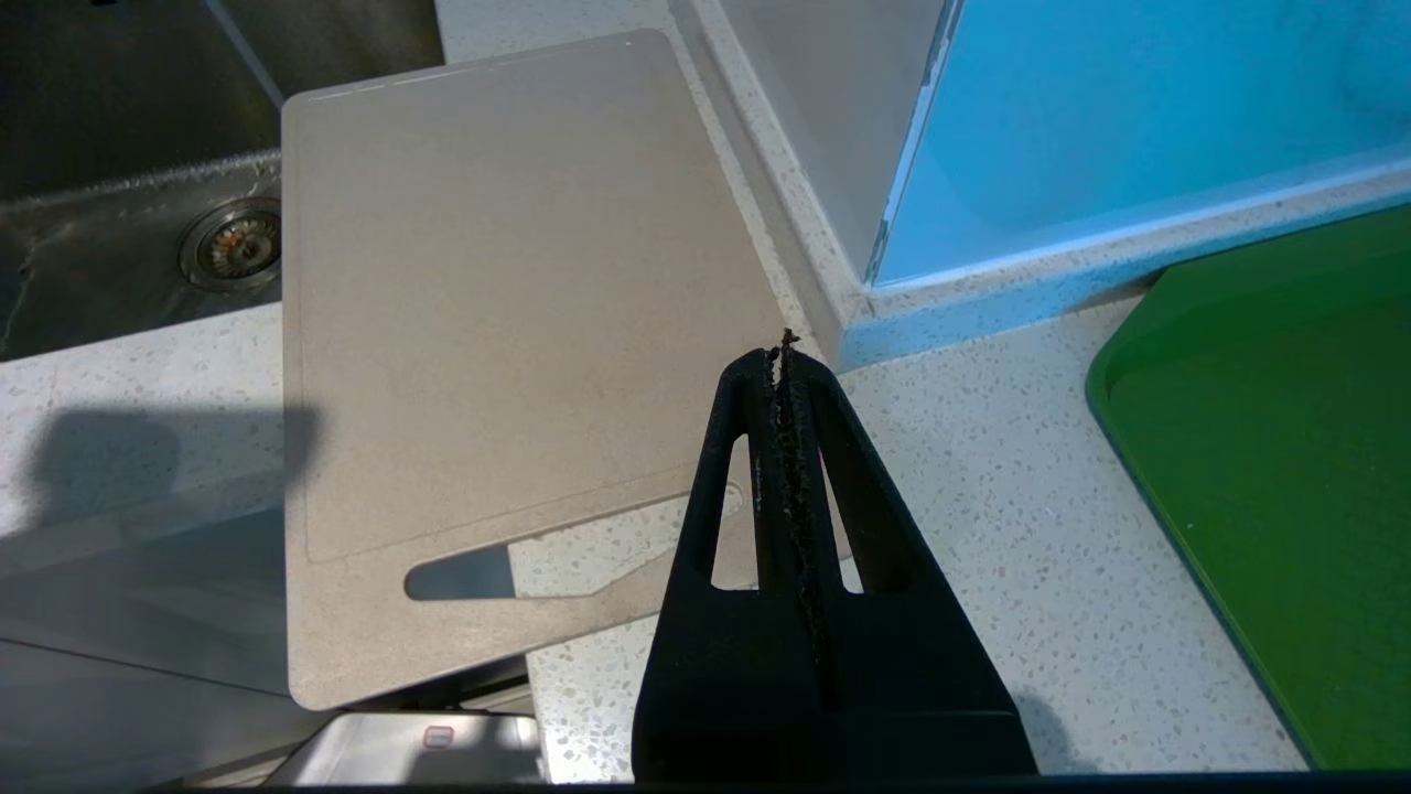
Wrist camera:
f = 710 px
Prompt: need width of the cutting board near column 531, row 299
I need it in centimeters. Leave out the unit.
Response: 24.7

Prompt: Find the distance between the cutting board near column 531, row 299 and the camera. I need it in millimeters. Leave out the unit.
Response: 371

